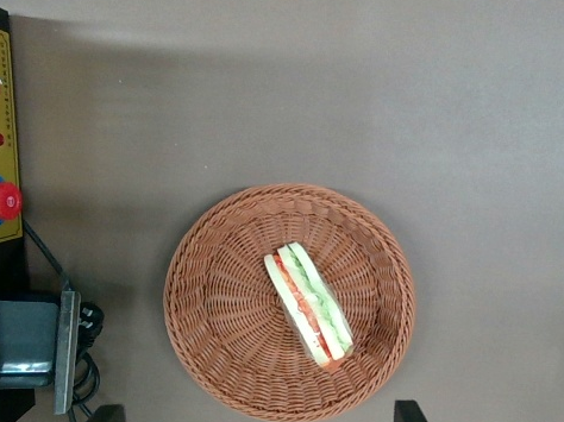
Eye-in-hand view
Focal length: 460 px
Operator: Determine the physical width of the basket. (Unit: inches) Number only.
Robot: 11.5
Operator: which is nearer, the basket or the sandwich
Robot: sandwich
